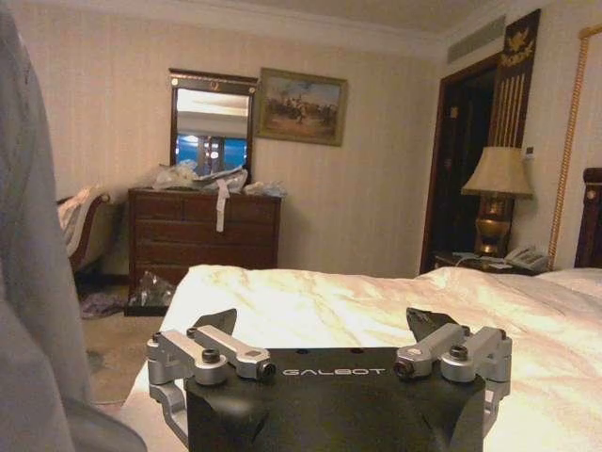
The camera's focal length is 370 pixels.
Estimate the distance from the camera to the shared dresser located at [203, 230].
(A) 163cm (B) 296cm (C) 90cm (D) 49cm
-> (B)
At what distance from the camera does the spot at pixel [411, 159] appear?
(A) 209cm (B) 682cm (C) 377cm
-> (C)
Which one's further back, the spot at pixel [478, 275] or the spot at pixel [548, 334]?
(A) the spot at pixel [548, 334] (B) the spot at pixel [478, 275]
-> (B)
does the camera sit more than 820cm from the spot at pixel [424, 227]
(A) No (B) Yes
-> (A)
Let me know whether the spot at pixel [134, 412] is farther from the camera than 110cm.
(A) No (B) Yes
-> (A)
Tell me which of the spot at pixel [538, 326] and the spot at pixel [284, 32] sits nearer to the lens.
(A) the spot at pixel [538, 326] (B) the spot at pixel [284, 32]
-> (A)
